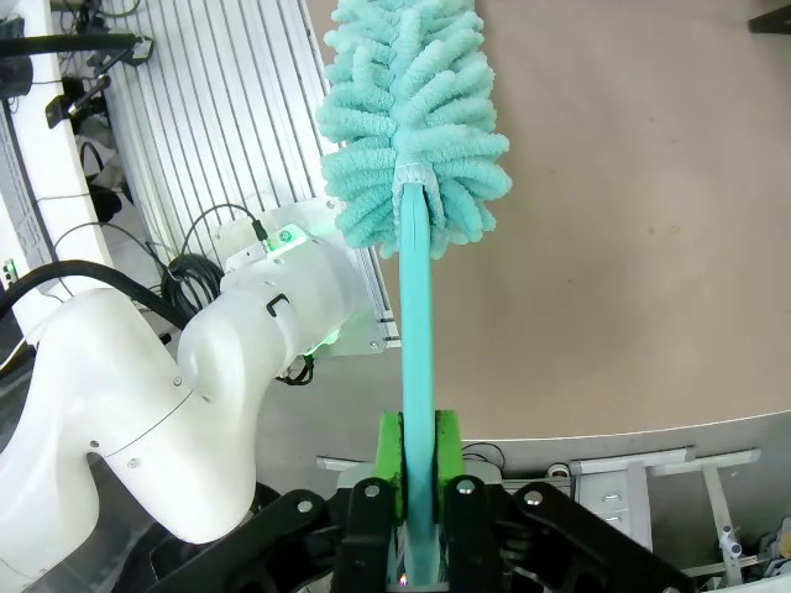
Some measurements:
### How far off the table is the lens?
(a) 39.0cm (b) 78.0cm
a

